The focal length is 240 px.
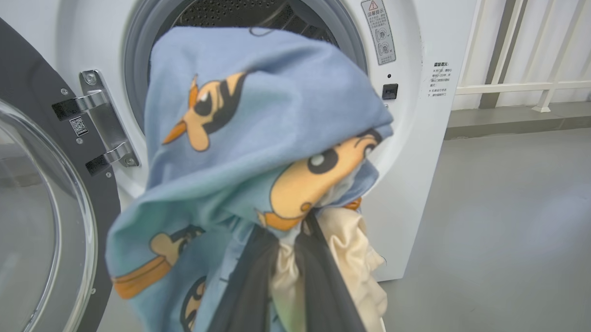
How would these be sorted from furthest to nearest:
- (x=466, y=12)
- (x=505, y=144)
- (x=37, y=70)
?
(x=505, y=144), (x=466, y=12), (x=37, y=70)

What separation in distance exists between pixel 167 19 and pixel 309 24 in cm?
16.2

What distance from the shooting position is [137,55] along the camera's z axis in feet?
0.880

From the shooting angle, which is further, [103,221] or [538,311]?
[538,311]

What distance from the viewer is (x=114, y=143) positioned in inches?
11.92

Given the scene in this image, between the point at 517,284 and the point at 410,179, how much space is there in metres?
0.418

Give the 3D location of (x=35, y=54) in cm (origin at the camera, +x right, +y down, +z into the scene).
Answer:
(-24.7, -10.6, 20.5)

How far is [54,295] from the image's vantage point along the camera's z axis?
206 mm

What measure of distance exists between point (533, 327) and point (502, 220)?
33.4cm

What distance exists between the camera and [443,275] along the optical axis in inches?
21.85

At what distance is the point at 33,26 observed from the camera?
0.733 ft

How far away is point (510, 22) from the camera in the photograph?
1046 mm

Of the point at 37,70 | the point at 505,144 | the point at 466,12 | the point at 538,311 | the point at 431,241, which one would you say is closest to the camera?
the point at 37,70

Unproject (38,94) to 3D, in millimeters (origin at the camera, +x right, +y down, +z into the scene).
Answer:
(-245, -68, 209)

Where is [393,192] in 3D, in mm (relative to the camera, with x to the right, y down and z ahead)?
(165, 45, 401)

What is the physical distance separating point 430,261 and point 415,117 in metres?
0.435

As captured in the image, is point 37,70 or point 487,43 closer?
point 37,70

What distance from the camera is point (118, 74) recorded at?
276 millimetres

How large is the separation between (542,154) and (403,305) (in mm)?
1048

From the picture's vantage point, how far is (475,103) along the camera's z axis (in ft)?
4.467

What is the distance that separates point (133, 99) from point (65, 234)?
0.168 meters

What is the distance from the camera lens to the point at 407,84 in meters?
0.323

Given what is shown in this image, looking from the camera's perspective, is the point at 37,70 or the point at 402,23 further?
the point at 402,23
